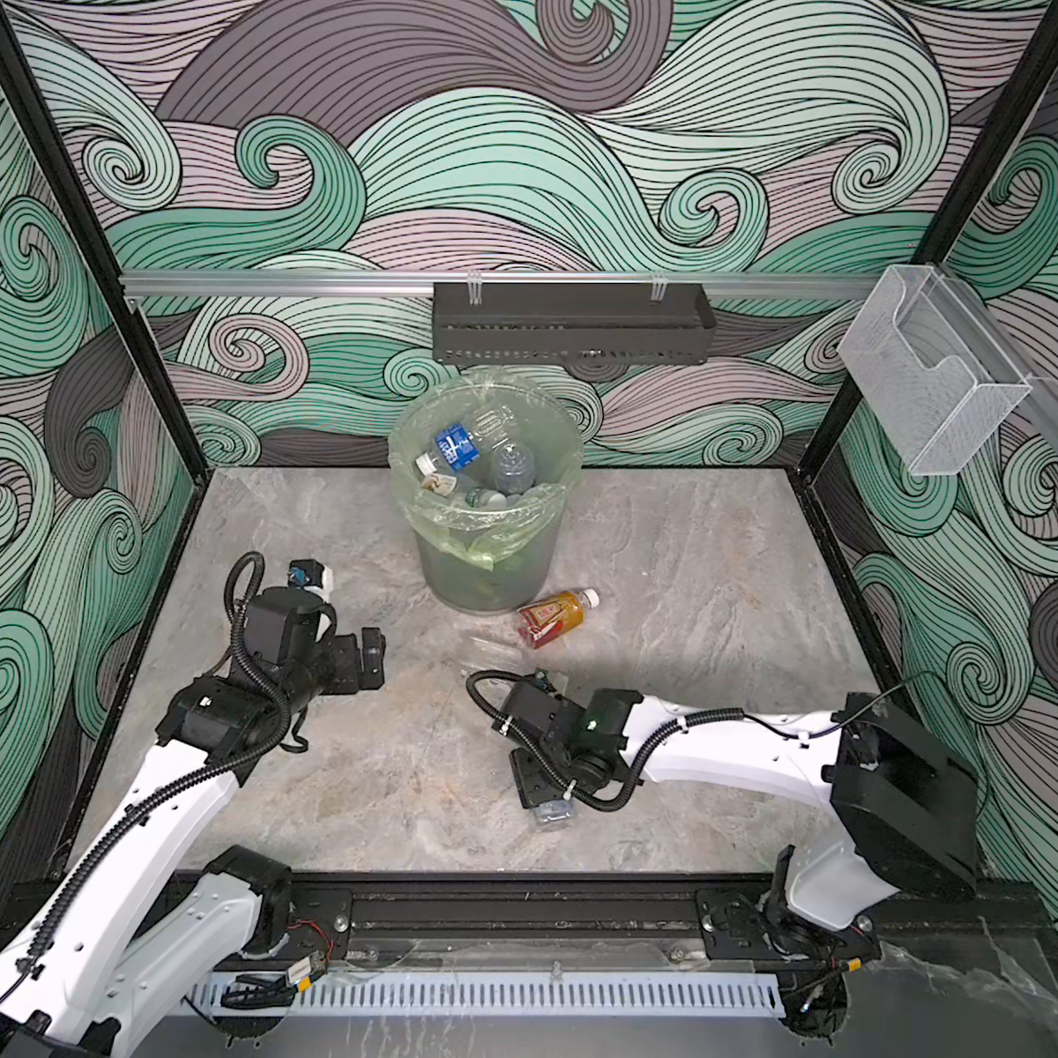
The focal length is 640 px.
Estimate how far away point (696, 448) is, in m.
1.248
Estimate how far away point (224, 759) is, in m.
0.495
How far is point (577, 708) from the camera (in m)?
0.667
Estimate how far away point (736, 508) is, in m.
1.181
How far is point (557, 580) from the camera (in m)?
1.073
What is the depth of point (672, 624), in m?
1.019
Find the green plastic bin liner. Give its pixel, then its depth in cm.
(548, 420), 94.4 cm
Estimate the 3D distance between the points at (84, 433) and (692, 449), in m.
1.038
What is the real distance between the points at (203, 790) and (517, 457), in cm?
61.4
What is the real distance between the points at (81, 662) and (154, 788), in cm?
55.1
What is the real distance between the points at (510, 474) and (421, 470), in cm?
13.5
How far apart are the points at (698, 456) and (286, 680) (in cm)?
95.0
